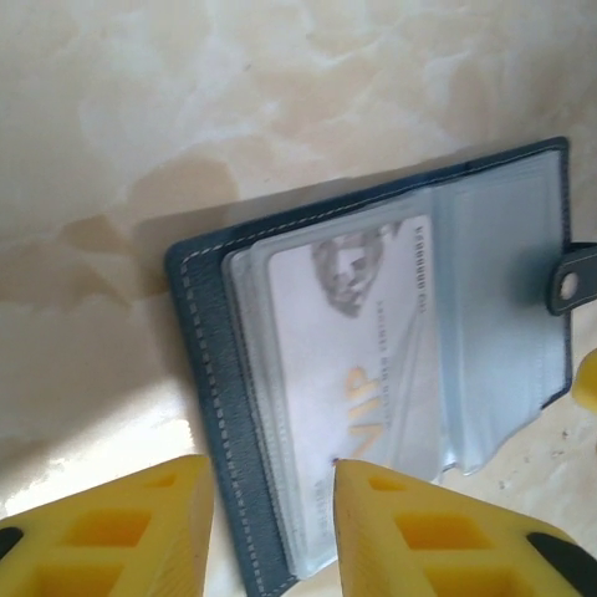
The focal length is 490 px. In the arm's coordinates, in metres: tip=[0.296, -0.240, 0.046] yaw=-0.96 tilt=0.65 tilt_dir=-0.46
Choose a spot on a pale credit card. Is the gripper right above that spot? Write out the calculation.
Pale credit card: pixel (346, 361)
Going straight down, the gripper lands at: (215, 435)
Gap right in the picture ≈ 0.036 m
Gap up in the picture ≈ 0.014 m
Picture right, in the arm's axes = (cos(yaw), sin(yaw)) = (cos(-0.96), sin(-0.96)) = (0.574, -0.819)
Picture up, in the arm's axes = (-sin(yaw), cos(yaw)) = (0.819, 0.574)
Move = gap right × picture right + gap up × picture up = 0.036 × (0.574, -0.819) + 0.014 × (0.819, 0.574) = (0.032, -0.021) m
New position = tip + move = (0.296, -0.240) + (0.032, -0.021) = (0.328, -0.261) m
Distance to move = √(0.032² + (-0.021)²) = 0.038 m
Lined up (within 0.02 m)? 0.038 ≥ 0.02, so no
